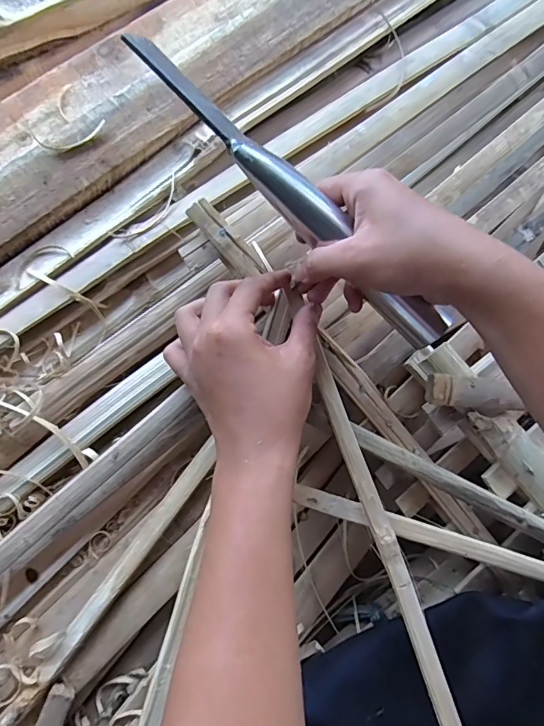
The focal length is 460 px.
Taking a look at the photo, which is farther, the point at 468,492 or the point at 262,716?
the point at 468,492

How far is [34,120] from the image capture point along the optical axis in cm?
37.6

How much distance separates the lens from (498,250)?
0.817ft

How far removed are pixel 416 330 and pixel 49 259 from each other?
0.284m

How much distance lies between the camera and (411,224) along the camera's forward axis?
10.21 inches

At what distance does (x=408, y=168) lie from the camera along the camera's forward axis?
38.4 cm

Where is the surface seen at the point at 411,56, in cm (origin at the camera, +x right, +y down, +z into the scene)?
(13.2, -28.8, 42.9)

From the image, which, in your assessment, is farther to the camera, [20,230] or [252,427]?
[20,230]

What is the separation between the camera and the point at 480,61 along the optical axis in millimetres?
392

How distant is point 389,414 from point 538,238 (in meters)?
0.208

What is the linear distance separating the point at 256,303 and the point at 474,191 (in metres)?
0.256

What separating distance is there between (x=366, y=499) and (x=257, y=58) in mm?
375

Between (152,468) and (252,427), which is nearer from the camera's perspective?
(252,427)

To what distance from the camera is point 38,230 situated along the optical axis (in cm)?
36.6

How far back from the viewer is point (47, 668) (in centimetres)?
32.4

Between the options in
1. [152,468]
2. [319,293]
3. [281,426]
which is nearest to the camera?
[281,426]

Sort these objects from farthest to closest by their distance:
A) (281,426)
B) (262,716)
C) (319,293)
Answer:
(319,293) > (281,426) > (262,716)

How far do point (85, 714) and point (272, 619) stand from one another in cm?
21.8

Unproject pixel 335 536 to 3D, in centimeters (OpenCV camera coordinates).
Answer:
(5.5, 15.0, 39.4)

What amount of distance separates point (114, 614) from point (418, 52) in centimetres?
55.6

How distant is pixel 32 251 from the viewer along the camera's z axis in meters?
0.362

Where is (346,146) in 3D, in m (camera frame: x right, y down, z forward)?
(0.061, -0.177, 0.373)

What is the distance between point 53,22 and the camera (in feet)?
1.417
